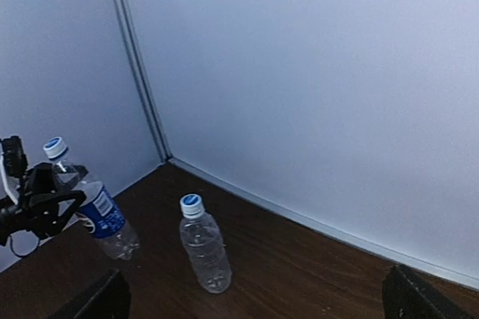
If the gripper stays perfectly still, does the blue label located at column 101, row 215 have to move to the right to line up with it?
Yes.
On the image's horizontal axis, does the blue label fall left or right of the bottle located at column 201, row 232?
Left.
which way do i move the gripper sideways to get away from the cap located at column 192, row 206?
Right.
